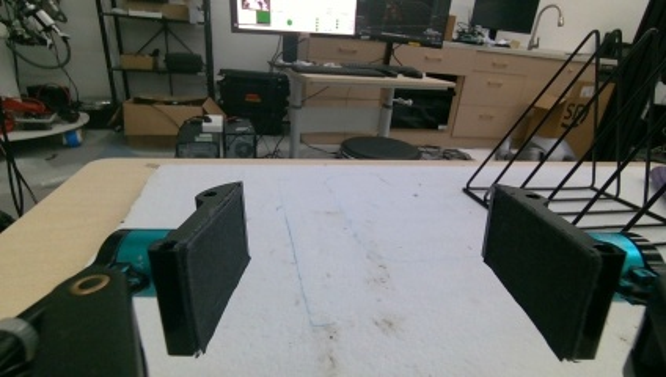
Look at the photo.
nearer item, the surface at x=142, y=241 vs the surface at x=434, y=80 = The surface at x=142, y=241
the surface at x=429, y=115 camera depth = 10 feet
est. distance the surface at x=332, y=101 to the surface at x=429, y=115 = 3 feet
